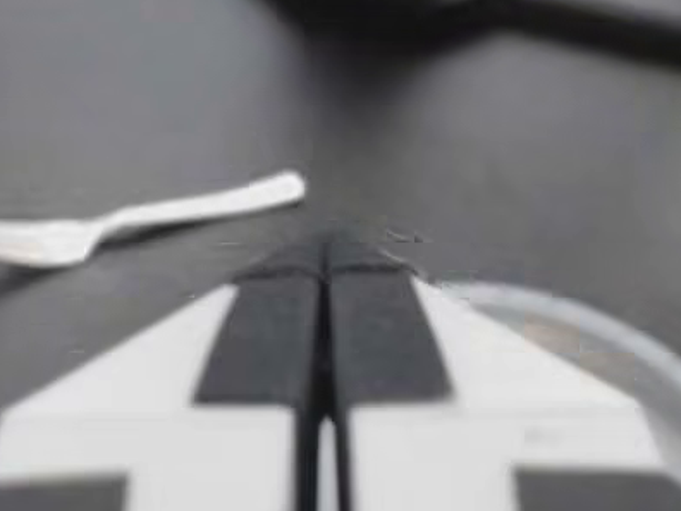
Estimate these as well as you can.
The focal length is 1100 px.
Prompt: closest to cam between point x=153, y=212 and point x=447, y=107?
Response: Point x=153, y=212.

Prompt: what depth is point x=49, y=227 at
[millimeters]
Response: 541 mm.

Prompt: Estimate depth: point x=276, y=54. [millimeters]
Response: 682 mm.

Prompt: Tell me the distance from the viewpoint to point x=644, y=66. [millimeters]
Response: 745 mm.

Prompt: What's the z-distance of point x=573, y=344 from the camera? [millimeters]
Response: 548 mm.

